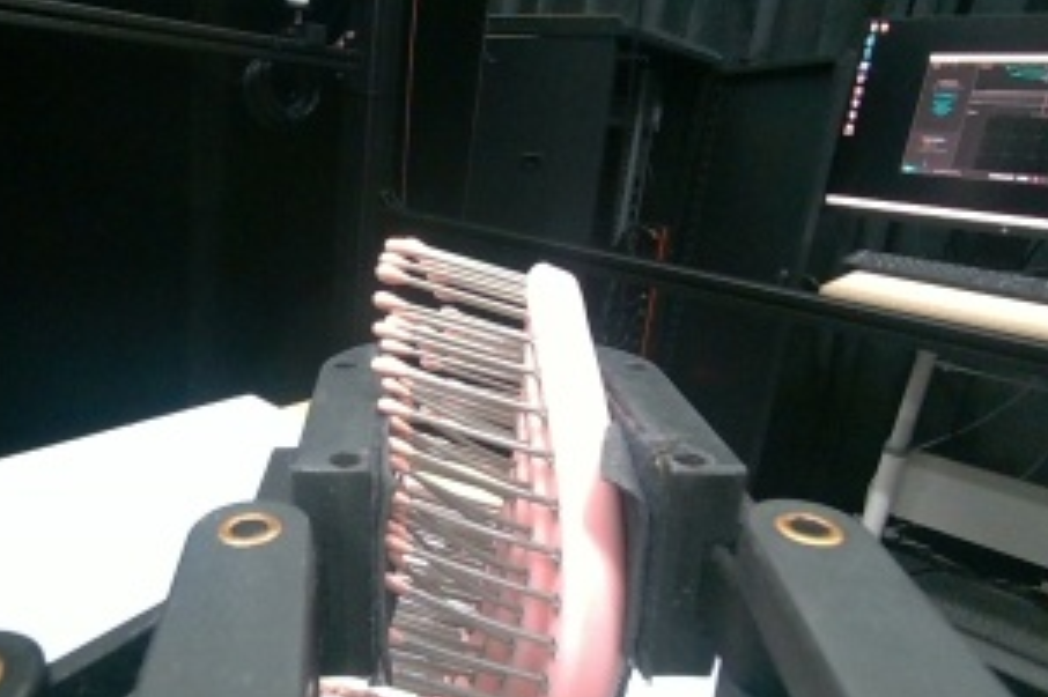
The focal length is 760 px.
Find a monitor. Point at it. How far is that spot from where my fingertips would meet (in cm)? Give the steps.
Where the fingertips would meet: at (477, 401), depth ≈ 11.2 cm
Monitor: at (1001, 105), depth ≈ 127.4 cm
Forward = object depth - fingertip depth = 127.4 - 11.2 = 116.2 cm
Right of the fingertips ≈ 98.3 cm
Down from the fingertips ≈ -43.5 cm
Straight-line distance = √(forward² + right² + down²) = √(116.2² + 98.3² + (-43.5)²) = 158.3 cm
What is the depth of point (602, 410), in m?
0.093
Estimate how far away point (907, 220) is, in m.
1.397
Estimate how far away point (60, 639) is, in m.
0.385
